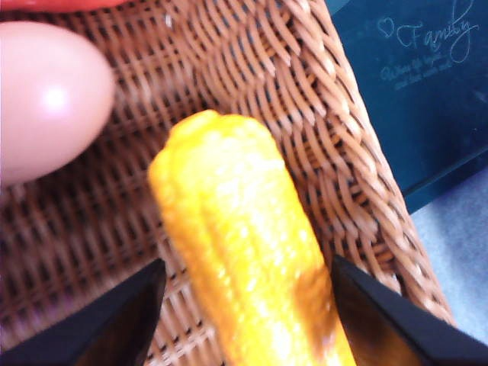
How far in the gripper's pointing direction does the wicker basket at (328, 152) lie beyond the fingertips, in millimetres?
Estimated 12 mm.
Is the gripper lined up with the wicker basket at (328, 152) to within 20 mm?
No
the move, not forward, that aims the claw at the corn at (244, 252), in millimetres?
Jog 3 mm to the left and 16 mm up.
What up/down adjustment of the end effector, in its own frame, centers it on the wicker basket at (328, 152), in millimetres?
The up/down offset of the wicker basket at (328, 152) from the tool axis, in the gripper's frame, is 39 mm up.
